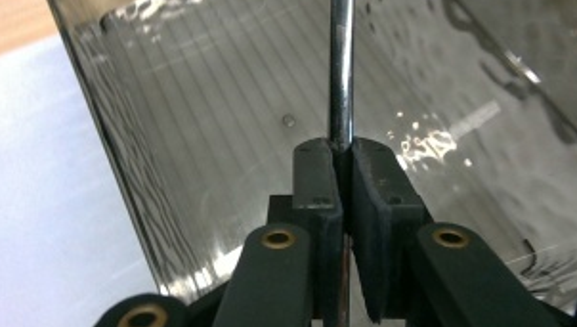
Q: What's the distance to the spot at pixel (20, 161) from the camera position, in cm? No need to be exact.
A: 23 cm
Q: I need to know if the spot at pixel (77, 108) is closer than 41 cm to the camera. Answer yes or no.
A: yes
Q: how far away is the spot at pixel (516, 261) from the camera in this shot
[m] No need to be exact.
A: 0.20 m
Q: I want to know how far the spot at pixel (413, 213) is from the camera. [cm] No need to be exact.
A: 8 cm
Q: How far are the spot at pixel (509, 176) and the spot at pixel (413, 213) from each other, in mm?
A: 141 mm
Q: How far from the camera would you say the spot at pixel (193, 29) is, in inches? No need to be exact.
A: 10 in
